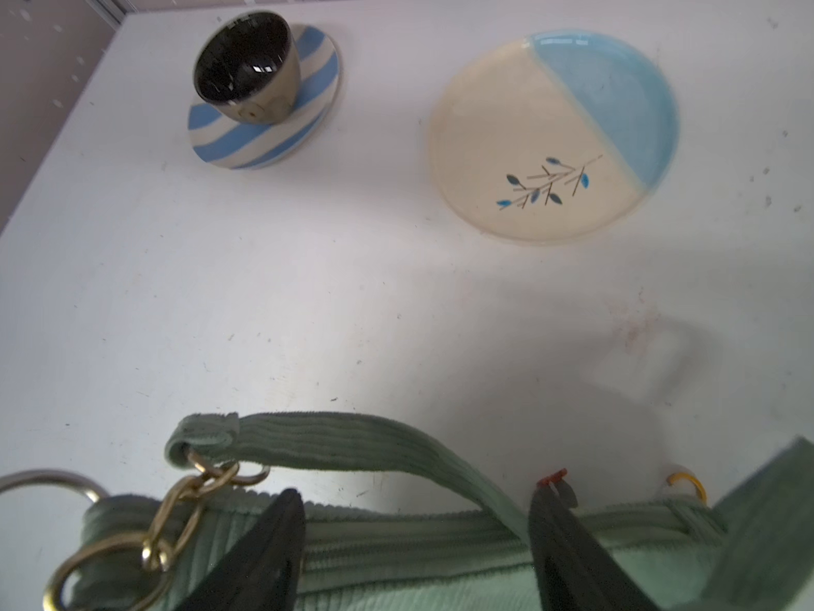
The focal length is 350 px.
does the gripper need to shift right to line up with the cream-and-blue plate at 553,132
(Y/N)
Y

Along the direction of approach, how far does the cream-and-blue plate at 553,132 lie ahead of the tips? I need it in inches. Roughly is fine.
around 11 in

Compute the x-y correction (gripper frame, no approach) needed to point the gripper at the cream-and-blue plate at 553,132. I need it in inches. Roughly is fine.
5 in to the right and 3 in up

